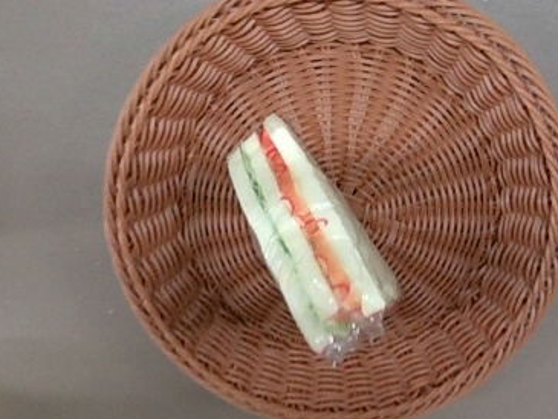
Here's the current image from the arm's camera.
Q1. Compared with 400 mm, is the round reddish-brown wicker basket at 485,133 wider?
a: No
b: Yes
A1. a

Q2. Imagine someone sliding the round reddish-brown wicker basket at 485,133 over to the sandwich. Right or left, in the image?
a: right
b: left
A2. b

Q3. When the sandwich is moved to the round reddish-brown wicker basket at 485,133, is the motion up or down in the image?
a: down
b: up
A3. b

